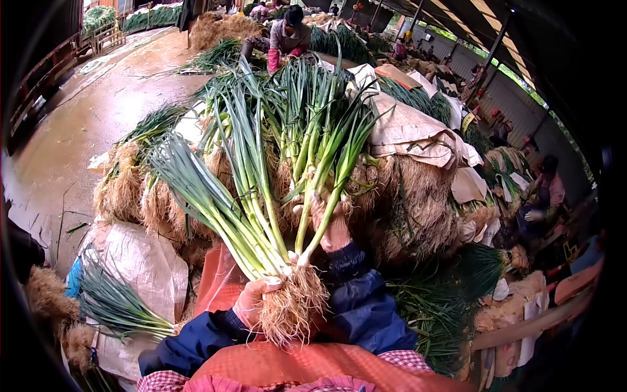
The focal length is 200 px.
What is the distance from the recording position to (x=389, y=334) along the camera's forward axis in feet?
0.731

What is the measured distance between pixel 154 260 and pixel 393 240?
921 millimetres

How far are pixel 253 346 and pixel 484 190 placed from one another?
2.234 metres

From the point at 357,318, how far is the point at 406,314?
0.592 meters

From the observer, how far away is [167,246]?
0.643 m

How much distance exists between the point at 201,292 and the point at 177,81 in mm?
1952

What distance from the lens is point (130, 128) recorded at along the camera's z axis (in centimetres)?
95.4

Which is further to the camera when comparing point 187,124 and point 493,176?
point 493,176

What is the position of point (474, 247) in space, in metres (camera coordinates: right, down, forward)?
(1.217, 0.458, 1.036)

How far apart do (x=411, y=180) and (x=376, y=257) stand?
289 mm

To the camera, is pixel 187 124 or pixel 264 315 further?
pixel 187 124

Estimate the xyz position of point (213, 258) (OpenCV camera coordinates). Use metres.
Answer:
(-0.246, 0.190, 0.452)

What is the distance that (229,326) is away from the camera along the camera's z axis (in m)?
0.240

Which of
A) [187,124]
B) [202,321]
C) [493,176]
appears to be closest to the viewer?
[202,321]

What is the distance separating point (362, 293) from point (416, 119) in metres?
0.547

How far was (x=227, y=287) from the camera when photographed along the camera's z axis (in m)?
0.398

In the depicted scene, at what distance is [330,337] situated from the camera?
0.356 metres

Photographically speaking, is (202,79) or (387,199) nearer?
(387,199)

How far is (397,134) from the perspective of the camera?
1.741 ft

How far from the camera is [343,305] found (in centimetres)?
29.4

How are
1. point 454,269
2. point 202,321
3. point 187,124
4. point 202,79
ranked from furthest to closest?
point 202,79 → point 454,269 → point 187,124 → point 202,321

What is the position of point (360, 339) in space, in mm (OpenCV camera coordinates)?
(95, 285, 280)

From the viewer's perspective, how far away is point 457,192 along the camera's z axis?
1.311 m
